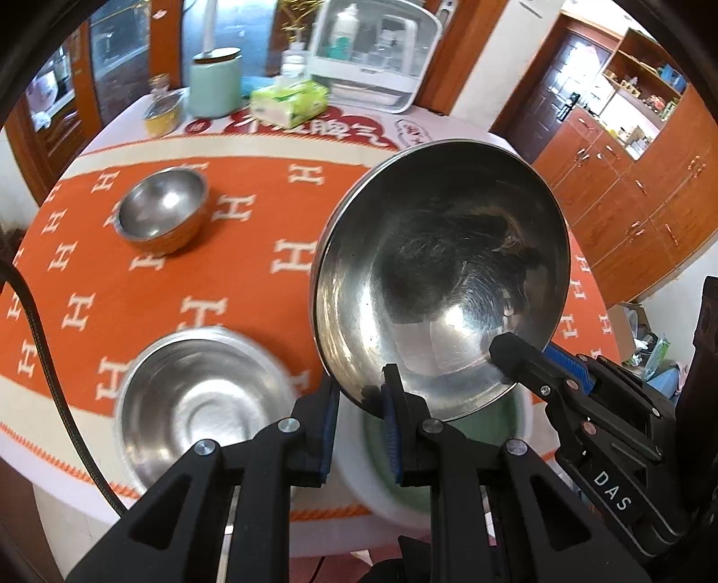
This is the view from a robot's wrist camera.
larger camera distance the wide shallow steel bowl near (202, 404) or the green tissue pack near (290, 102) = the green tissue pack
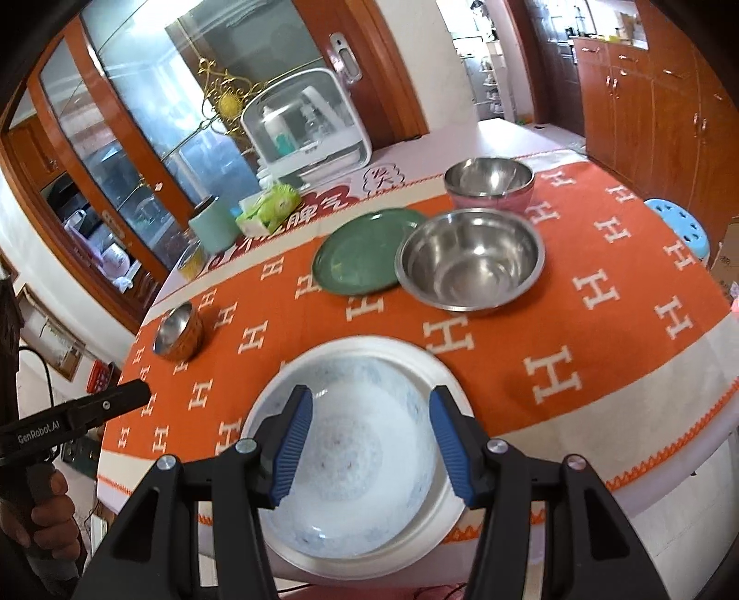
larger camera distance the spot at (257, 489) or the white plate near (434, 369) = the white plate near (434, 369)
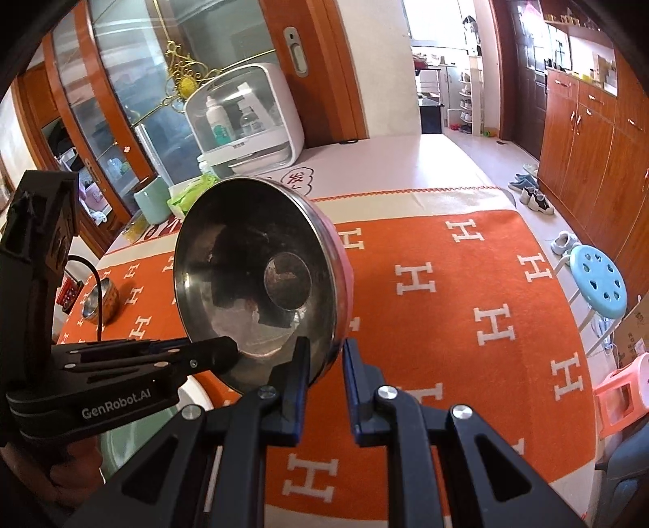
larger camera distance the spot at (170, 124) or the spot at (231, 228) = the spot at (170, 124)
